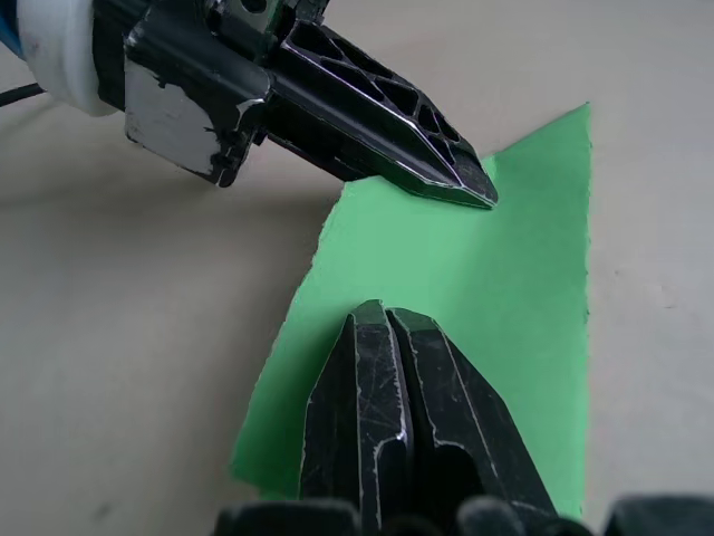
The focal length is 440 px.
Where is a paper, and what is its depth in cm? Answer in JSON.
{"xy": [499, 276], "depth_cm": 12.0}
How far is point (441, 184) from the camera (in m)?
0.12
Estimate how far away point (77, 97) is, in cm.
11.1
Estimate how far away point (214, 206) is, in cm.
15.5
